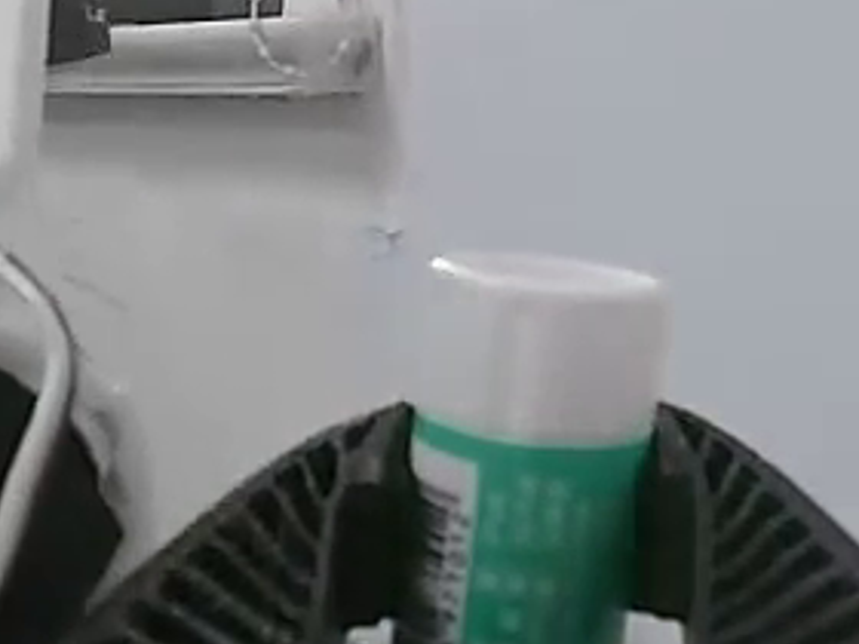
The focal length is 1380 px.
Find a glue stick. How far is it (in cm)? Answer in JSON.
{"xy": [538, 372], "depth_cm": 11.5}
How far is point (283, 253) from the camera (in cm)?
61.8
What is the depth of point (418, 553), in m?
0.12
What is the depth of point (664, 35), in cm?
46.6
